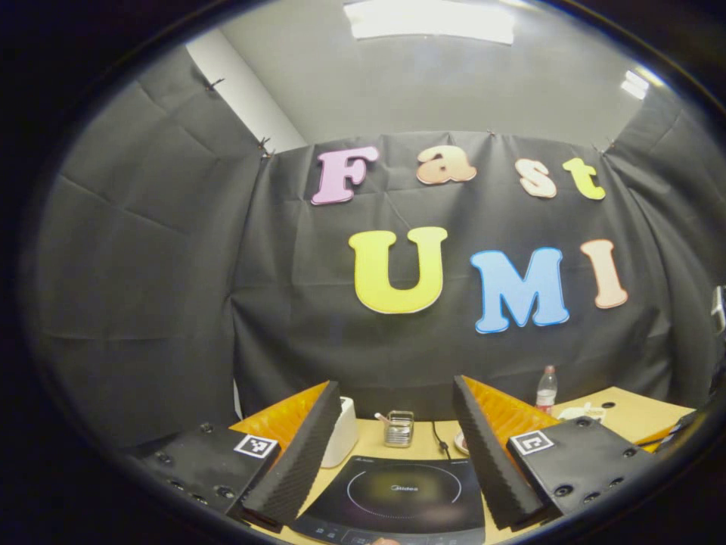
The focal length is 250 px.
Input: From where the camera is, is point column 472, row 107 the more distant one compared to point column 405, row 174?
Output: Yes.
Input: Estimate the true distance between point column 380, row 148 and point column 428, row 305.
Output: Roughly 88.1 cm.
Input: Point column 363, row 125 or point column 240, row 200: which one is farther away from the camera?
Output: Point column 363, row 125.
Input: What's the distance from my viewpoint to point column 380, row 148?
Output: Roughly 105.6 cm.
